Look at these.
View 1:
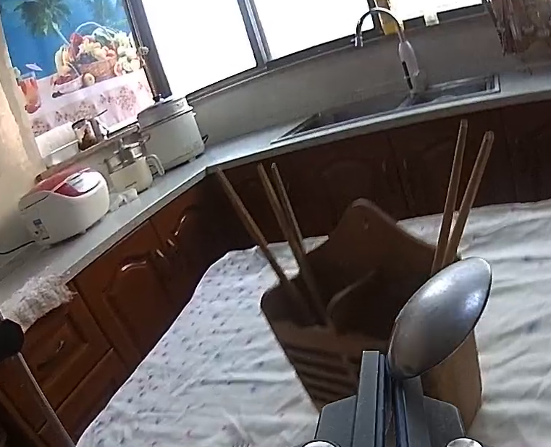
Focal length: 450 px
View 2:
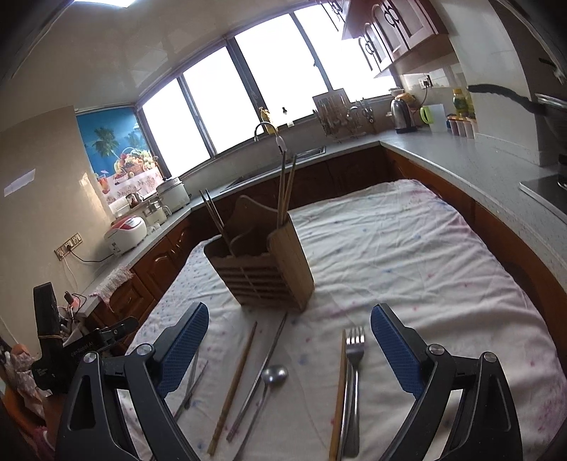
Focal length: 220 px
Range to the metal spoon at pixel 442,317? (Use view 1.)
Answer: ~10.0 cm
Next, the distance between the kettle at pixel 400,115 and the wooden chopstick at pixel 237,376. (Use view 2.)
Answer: ~147.4 cm
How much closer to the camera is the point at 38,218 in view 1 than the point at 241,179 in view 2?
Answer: 37.3 cm
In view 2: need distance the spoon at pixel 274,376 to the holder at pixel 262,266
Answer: ~15.6 cm
